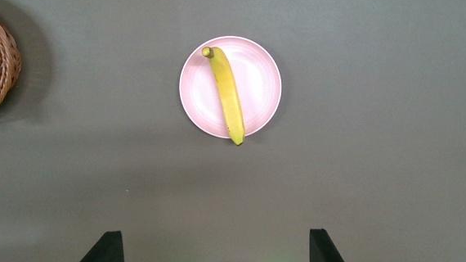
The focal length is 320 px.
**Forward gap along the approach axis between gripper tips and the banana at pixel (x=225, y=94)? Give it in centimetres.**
43.4 cm

